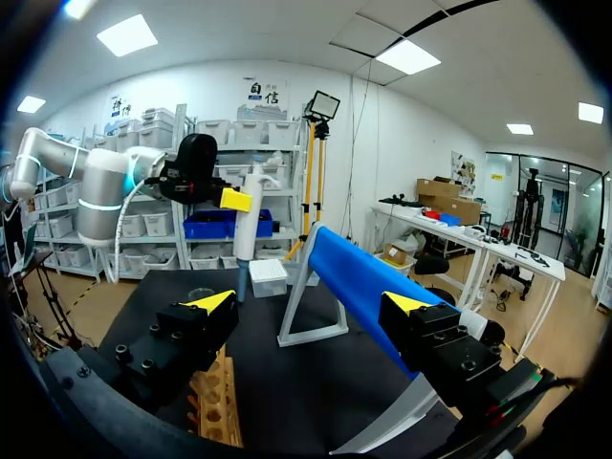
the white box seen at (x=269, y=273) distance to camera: 0.583 m
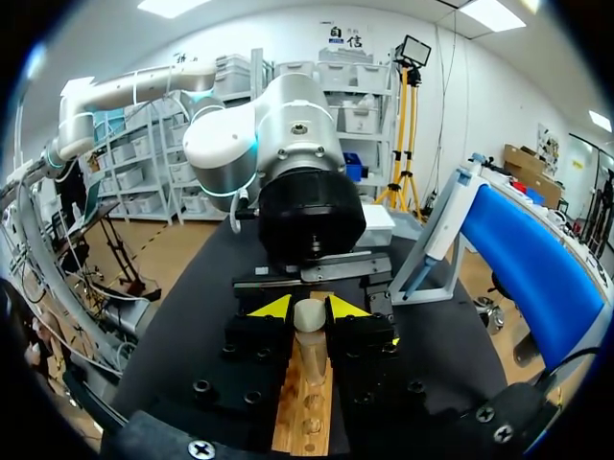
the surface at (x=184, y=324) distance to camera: 0.303 m
